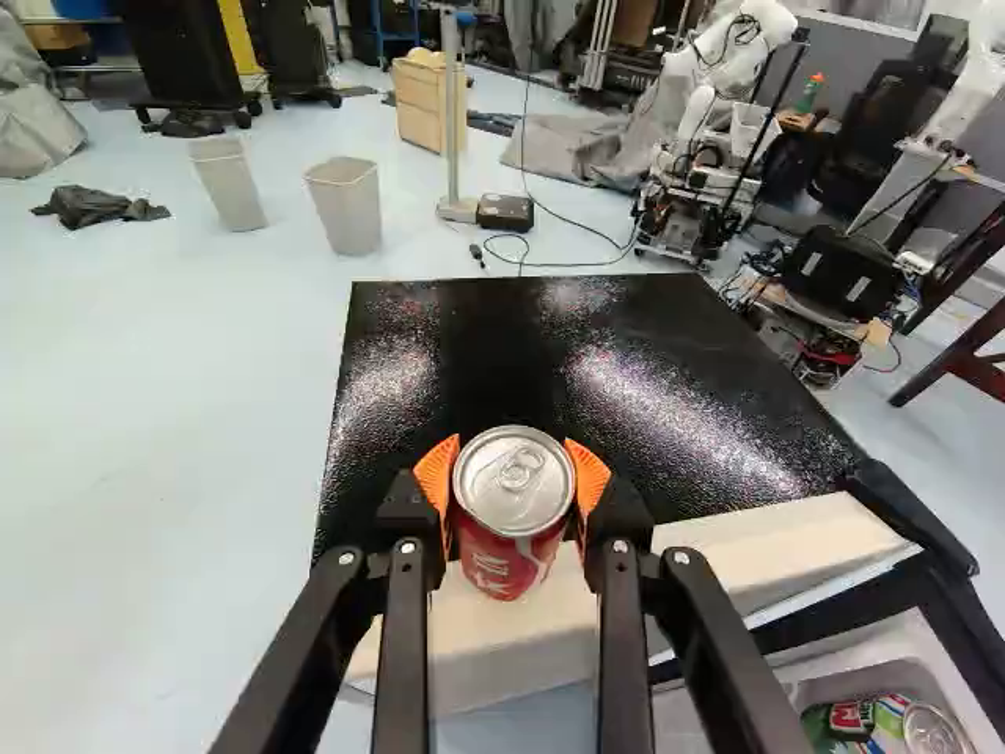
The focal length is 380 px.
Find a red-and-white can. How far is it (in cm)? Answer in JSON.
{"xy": [514, 478], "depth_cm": 17.1}
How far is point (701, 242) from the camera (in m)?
2.128
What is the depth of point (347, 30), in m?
5.336
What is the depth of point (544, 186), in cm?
290.2
